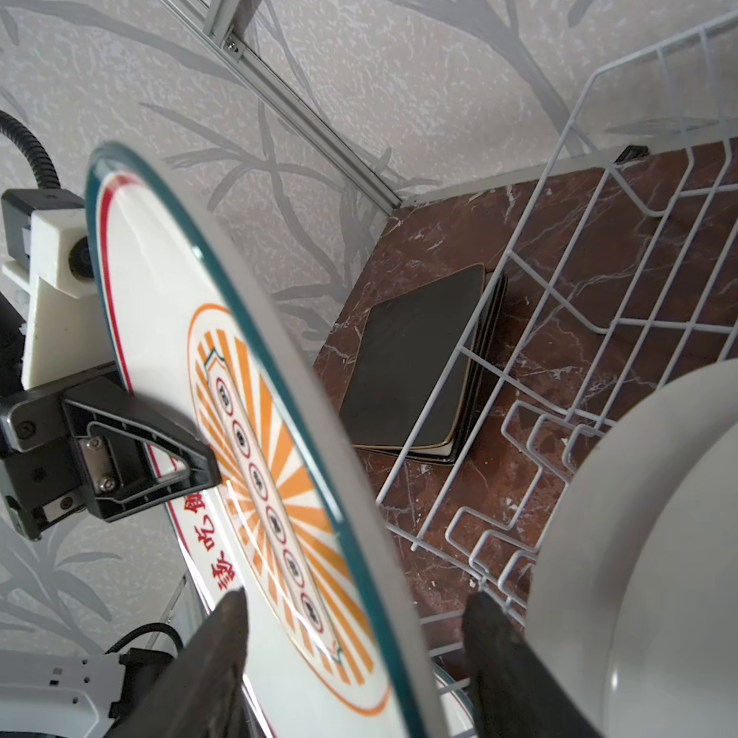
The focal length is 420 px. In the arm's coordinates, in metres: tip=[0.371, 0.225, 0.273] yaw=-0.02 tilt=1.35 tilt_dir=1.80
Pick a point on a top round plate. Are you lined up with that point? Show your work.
Top round plate: at (638, 465)
Where the gripper would land if it went straight down: (704, 714)
Error right in the image ≈ 0.054 m (measured parallel to the ground, though from here the point appears left of the landing spot)
Error up in the image ≈ 0.046 m
Image right, in the arm's axes = (cos(yaw), sin(yaw)) = (cos(-0.02), sin(-0.02)) = (1.000, -0.020)
Image up, in the arm's axes = (-sin(yaw), cos(yaw)) = (0.020, 1.000)
Move = error right × image right + error up × image up = 0.054 × (1.000, -0.020) + 0.046 × (0.020, 1.000) = (0.055, 0.045) m
Goal = tip + move = (0.371, 0.225) + (0.055, 0.045) = (0.426, 0.270) m
Distance to move = √(0.055² + 0.045²) = 0.071 m
Lined up (within 0.02 m)? 0.071 ≥ 0.02, so no
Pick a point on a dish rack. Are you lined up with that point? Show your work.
Dish rack: at (580, 421)
Where the gripper would land if it went straight down: (704, 714)
Error right in the image ≈ 0.006 m (measured parallel to the ground, though from here the point appears left of the landing spot)
Error up in the image ≈ 0.180 m
Image right, in the arm's axes = (cos(yaw), sin(yaw)) = (cos(-0.02), sin(-0.02)) = (1.000, -0.020)
Image up, in the arm's axes = (-sin(yaw), cos(yaw)) = (0.020, 1.000)
Move = error right × image right + error up × image up = 0.006 × (1.000, -0.020) + 0.180 × (0.020, 1.000) = (0.010, 0.180) m
Goal = tip + move = (0.371, 0.225) + (0.010, 0.180) = (0.381, 0.405) m
Distance to move = √(0.010² + 0.180²) = 0.180 m
Lined up (within 0.02 m)? 0.180 ≥ 0.02, so no
